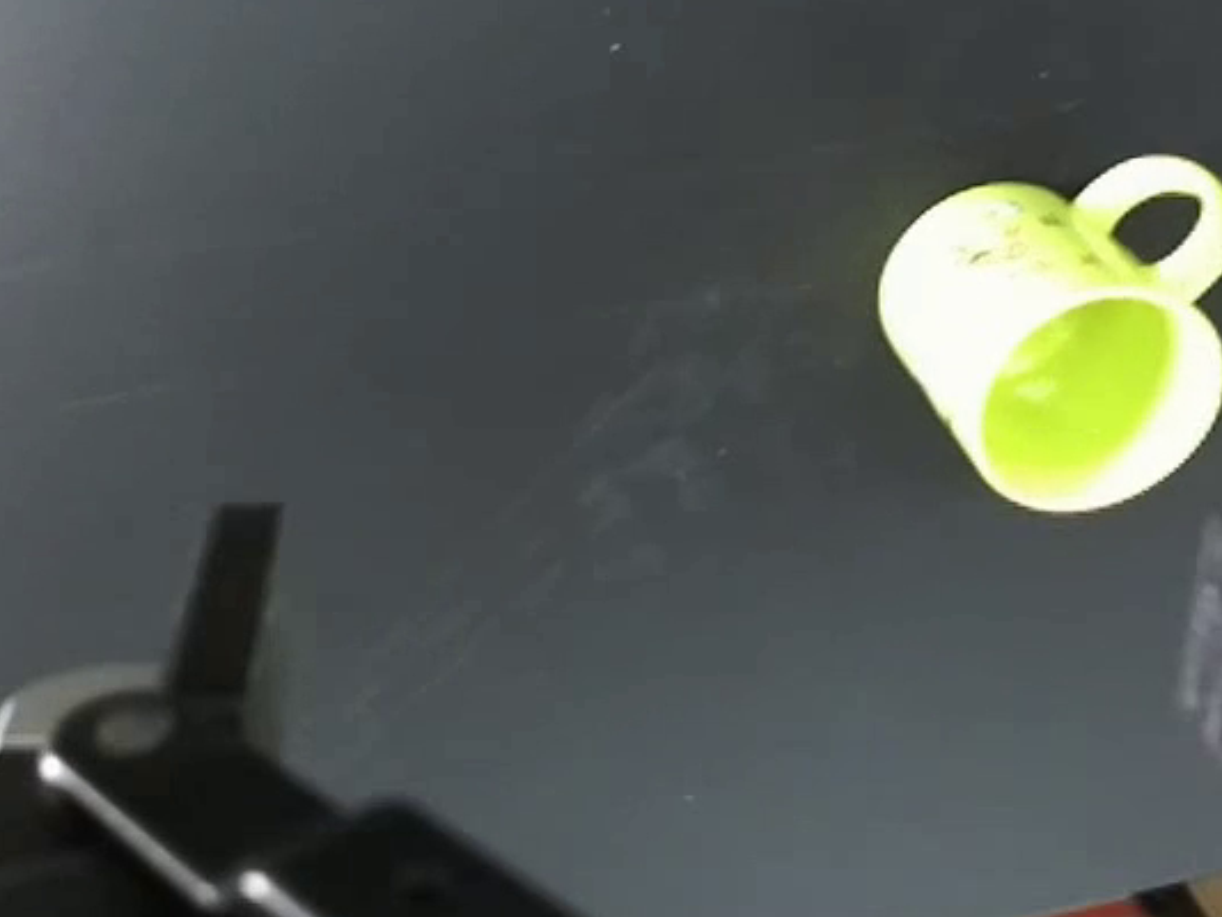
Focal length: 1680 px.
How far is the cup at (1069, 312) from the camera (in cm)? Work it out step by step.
Physical span ~ 11.7 cm
Edges: (1047, 189), (1104, 505)
Span in pixels = sqrt((1104 - 1047)**2 + (505 - 189)**2) = 321 px
Depth = focal length * physical span / span in pixels = 1680 * 11.7 / 321 = 61.2 cm
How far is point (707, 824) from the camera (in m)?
0.788
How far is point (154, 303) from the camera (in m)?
0.627
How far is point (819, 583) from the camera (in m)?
0.723
